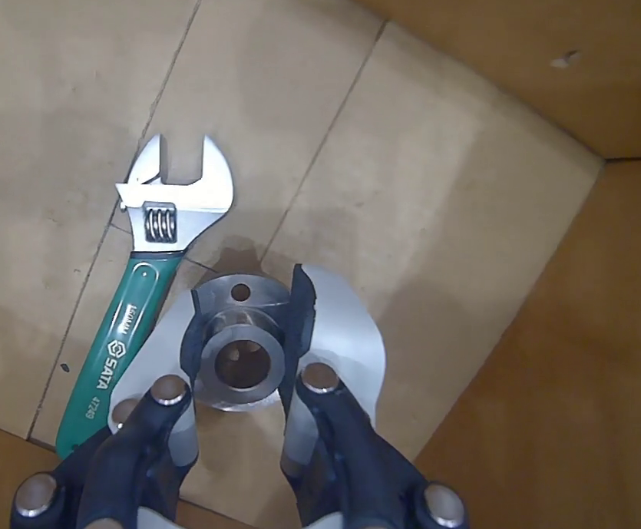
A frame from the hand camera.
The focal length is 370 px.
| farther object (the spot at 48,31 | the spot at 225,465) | The spot at 225,465. |
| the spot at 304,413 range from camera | 83 millimetres. |
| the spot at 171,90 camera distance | 131 millimetres. |
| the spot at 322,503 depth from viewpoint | 73 millimetres. |
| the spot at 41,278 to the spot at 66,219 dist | 27 millimetres. |
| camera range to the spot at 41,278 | 131 millimetres. |
